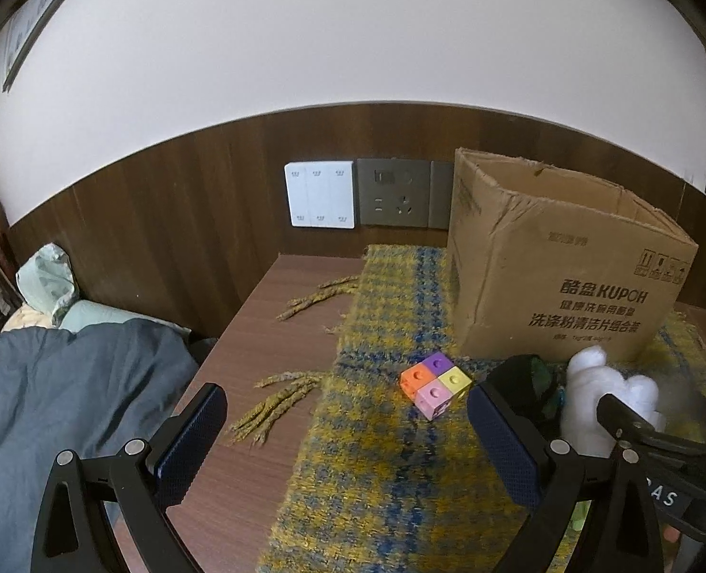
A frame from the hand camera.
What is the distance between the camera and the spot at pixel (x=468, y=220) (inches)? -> Roughly 8.8 inches
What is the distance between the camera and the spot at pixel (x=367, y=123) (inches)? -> Roughly 11.9 inches
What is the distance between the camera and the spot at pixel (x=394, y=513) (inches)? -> Roughly 5.7 inches
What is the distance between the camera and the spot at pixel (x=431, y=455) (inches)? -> Roughly 6.9 inches
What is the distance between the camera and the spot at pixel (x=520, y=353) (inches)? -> Roughly 8.8 inches
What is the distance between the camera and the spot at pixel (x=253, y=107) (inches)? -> Roughly 13.6 inches
